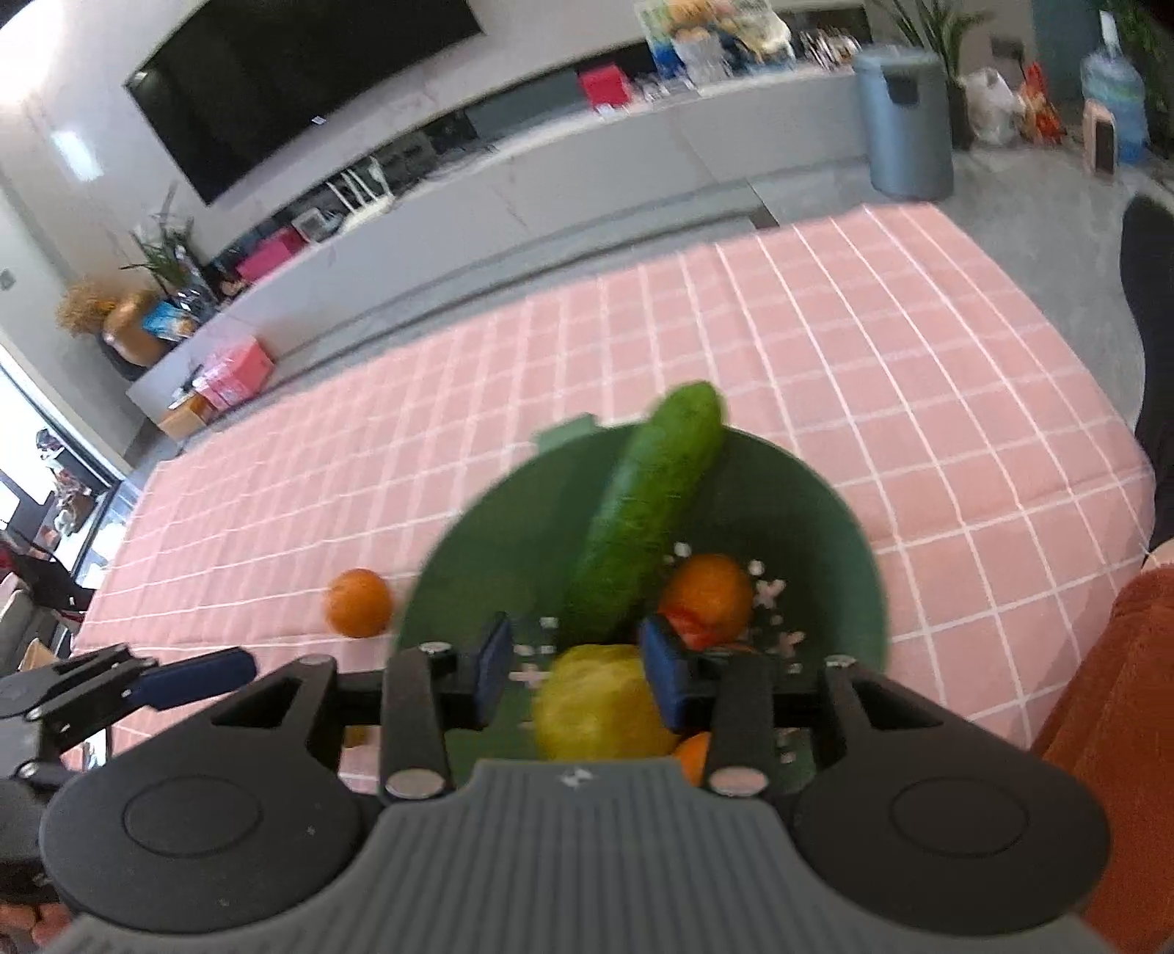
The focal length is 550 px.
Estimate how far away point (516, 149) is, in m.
1.391
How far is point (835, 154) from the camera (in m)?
1.277
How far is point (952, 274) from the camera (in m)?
0.336
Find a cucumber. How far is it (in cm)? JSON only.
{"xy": [646, 505], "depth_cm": 21.2}
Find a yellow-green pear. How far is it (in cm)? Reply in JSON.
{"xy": [599, 709], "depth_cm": 19.2}
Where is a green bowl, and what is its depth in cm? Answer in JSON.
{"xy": [830, 513], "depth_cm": 19.2}
